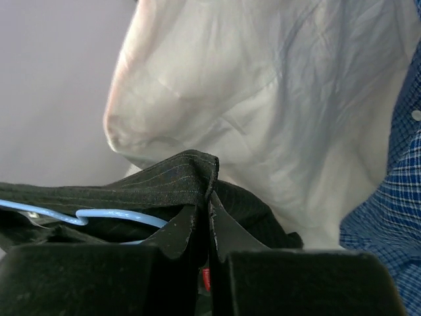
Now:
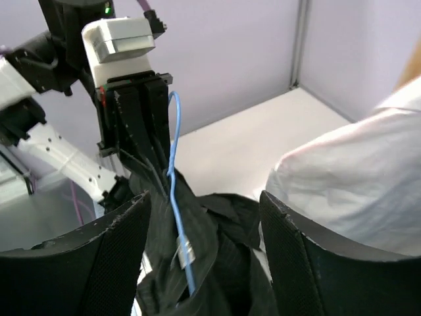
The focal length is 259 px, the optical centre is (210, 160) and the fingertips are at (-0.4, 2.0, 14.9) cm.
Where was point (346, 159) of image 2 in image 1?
[181, 64]
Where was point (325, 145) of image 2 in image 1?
[132, 68]
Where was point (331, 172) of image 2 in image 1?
[186, 95]
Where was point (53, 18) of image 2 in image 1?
out of view
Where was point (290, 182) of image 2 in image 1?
[168, 150]
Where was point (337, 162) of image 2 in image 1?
[175, 76]
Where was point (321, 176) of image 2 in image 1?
[188, 110]
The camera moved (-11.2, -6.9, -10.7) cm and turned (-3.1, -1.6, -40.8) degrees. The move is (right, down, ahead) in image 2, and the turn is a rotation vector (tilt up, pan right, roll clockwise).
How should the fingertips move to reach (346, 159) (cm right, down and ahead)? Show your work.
Same point in image 1: (181, 64)
Lens distortion: small
Corrected for the turn = (181, 64) rotated by (3.1, 1.6, 40.8) degrees = (263, 56)
Shift in y = 56 - 159 = -103 px
Pixels from centre = 56 - 160 = -104 px
Depth = (focal length * move down - pixels from centre * move ahead) / shift = (259 * (-6.9) - (-104) * (-10.7)) / (-103) = (-1787.1 - 1112.8) / (-103) = -2899.9 / (-103) = 28.2 cm
Right of the camera ≈ 15.0 cm
Down from the camera ≈ -0.1 cm
From the fingertips = (right, down, depth) - fingertips = (15.0, -0.1, 28.2) - (-0.4, 2.0, 14.9) = (15.4, -2.1, 13.3) cm
Would closing now pinch that exact spot? no
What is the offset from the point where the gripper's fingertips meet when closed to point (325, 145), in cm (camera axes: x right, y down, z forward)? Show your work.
Same point in image 1: (132, 68)
Lens distortion: small
Corrected for the turn = (132, 68) rotated by (3.1, 1.6, 40.8) degrees = (223, 26)
Shift in y = 26 - 145 = -119 px
Pixels from centre = 26 - 160 = -134 px
Depth = (focal length * move down - pixels from centre * move ahead) / shift = (259 * (-6.9) - (-134) * (-10.7)) / (-119) = (-1787.1 - 1433.8) / (-119) = -3220.9 / (-119) = 27.1 cm
Right of the camera ≈ 12.2 cm
Down from the camera ≈ -1.5 cm
From the fingertips = (right, down, depth) - fingertips = (12.2, -1.5, 27.1) - (-0.4, 2.0, 14.9) = (12.6, -3.5, 12.2) cm
Would closing now pinch that exact spot? no
